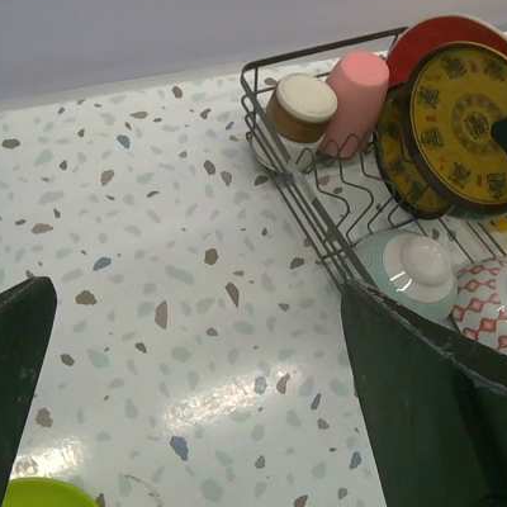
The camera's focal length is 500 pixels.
Operator: Would packing the pink cup away shrink the tally of items right of the gripper in the camera's view?
Robot: yes
Operator: Would you disagree or agree that, from the camera's view, the pink cup is not on the gripper's left?
Robot: agree
Operator: If the camera wanted to lean toward the amber patterned plate at (x=464, y=88), which way would it lean, right or left?
Robot: right
